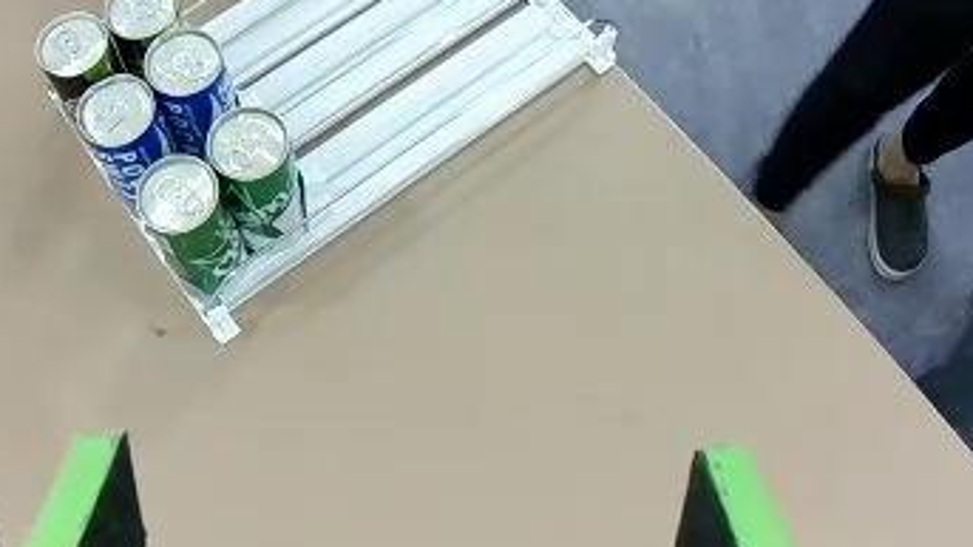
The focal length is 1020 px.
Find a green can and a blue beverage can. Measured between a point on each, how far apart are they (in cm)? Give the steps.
Green can: at (182, 211), depth ≈ 60.6 cm
Blue beverage can: at (182, 63), depth ≈ 64.6 cm
Difference in the image plane ≈ 9.4 cm
Depth difference = 64.6 - 60.6 = 4.0 cm
Distance = √(difference in the image plane² + depth difference²) = √(9.4² + 4.0²) = 10.2 cm
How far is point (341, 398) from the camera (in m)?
0.700
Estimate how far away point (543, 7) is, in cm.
81.8
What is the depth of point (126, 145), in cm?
62.5
